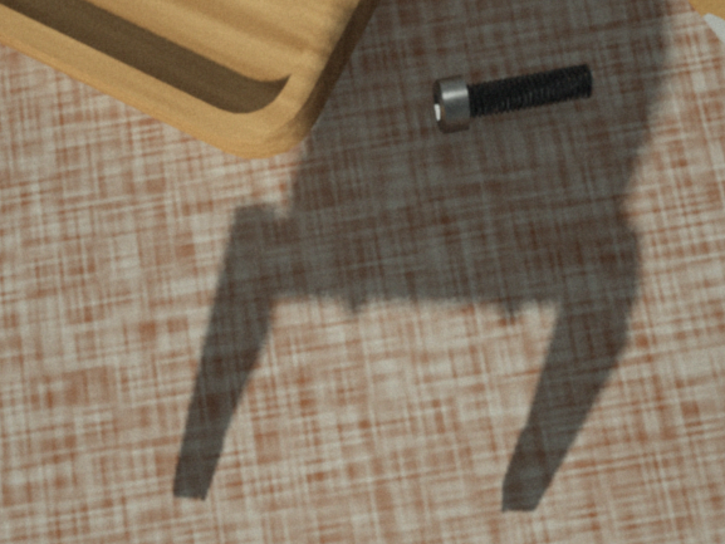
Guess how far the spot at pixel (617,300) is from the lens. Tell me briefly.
Seen from the camera, the spot at pixel (617,300) lies at a depth of 5.3 inches.
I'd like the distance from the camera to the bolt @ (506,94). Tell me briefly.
The distance between the lens and the bolt @ (506,94) is 5.2 inches.
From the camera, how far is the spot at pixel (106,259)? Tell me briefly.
The camera is separated from the spot at pixel (106,259) by 5.5 inches.
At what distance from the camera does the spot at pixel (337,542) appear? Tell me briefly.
Looking through the camera, the spot at pixel (337,542) is about 5.2 inches away.
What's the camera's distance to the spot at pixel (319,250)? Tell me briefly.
From the lens, the spot at pixel (319,250) is about 5.5 inches away.
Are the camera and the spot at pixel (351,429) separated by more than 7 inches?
No
